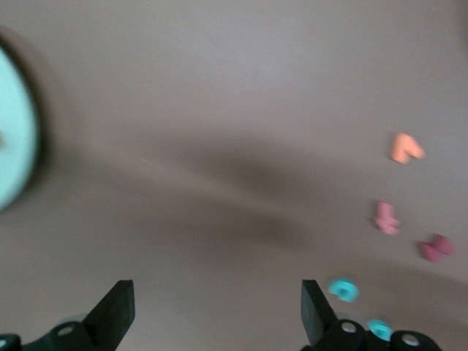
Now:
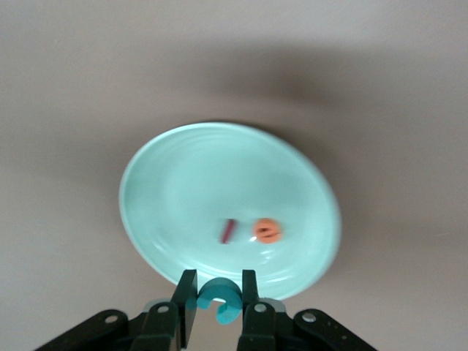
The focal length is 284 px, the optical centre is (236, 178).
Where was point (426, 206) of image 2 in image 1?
[128, 132]
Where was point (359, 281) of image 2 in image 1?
[82, 212]
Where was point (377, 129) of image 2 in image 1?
[81, 47]
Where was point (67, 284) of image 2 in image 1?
out of view
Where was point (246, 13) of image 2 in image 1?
out of view
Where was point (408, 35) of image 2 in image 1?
out of view
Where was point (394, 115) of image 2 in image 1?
[93, 37]
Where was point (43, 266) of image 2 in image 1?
out of view
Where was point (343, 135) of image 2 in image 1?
[54, 48]
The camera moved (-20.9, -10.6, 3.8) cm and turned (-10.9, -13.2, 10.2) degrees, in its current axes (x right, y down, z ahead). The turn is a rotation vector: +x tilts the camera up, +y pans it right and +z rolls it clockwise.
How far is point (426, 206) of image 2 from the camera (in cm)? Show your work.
Match in image 1: (128, 132)
Lens distortion: small
Corrected for the turn = (128, 132) rotated by (10.9, 13.2, -10.2) degrees = (184, 93)
Shift in x = 184 - 426 = -242 px
Pixels from centre = 184 - 236 = -52 px
Depth = (focal length * move right - pixels from centre * move ahead) / shift = (284 * (-20.9) - (-52) * 3.8) / (-242) = (-5935.6 - (-197.6)) / (-242) = -5738 / (-242) = 23.7 cm
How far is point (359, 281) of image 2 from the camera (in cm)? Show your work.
Match in image 1: (82, 212)
Lens distortion: small
Corrected for the turn = (82, 212) rotated by (10.9, 13.2, -10.2) degrees = (162, 176)
Shift in x = 162 - 359 = -197 px
Pixels from centre = 162 - 236 = -74 px
Depth = (focal length * move right - pixels from centre * move ahead) / shift = (284 * (-20.9) - (-74) * 3.8) / (-197) = (-5935.6 - (-281.2)) / (-197) = -5654.4 / (-197) = 28.7 cm
